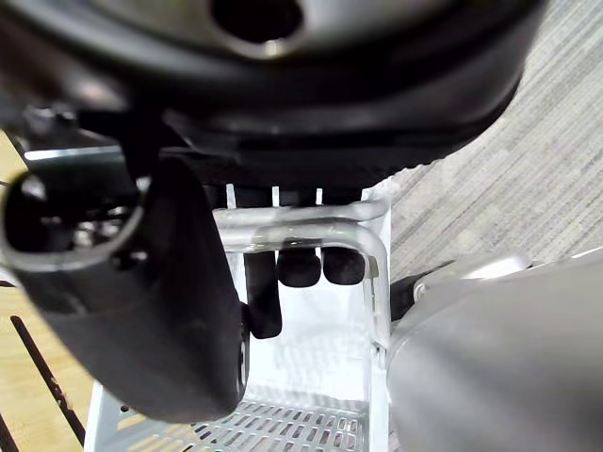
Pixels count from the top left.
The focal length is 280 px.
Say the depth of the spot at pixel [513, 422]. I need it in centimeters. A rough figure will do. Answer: 13
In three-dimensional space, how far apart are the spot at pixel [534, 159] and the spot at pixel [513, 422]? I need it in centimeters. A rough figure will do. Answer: 63
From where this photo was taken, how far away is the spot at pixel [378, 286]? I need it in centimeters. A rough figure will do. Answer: 10
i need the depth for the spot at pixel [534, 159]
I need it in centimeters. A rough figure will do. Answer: 58
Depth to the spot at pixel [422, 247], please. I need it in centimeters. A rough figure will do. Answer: 62
